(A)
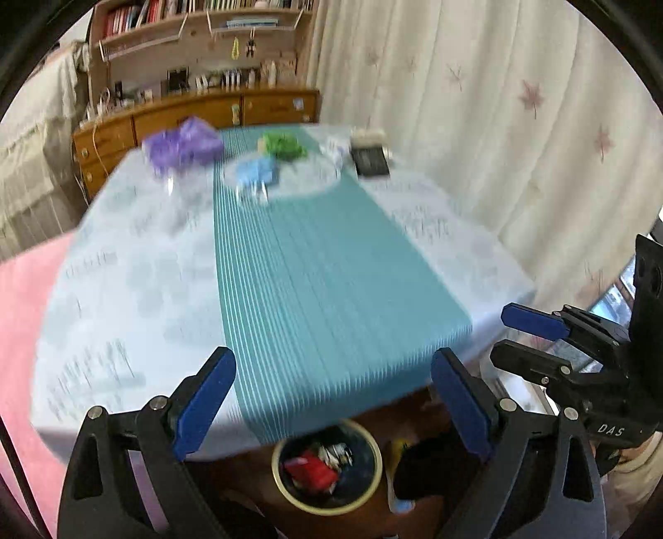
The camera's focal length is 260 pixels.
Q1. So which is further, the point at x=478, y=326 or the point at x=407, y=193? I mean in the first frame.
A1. the point at x=407, y=193

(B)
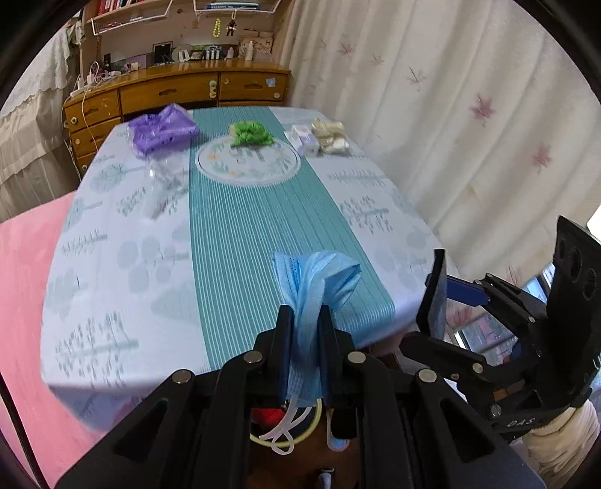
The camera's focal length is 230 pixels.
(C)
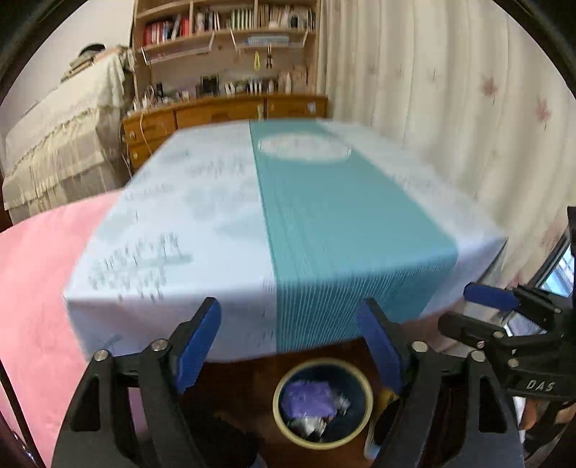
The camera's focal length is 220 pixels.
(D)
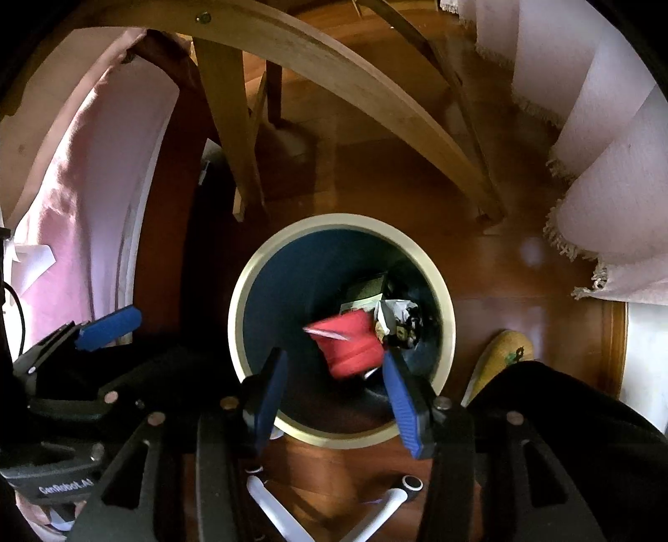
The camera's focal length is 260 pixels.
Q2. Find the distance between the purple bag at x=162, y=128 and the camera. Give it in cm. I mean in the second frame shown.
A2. 36.1 cm

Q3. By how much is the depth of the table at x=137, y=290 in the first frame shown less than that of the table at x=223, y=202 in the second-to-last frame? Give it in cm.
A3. 7.0 cm

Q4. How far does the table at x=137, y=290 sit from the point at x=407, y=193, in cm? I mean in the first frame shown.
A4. 41.2 cm

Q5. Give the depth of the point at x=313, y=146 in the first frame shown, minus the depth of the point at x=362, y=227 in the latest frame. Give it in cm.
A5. 25.3 cm

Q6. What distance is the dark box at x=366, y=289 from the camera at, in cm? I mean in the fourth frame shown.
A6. 41.4 cm

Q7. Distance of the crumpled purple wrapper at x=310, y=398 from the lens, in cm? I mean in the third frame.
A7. 47.7 cm

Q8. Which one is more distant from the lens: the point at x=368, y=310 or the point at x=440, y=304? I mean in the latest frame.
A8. the point at x=368, y=310

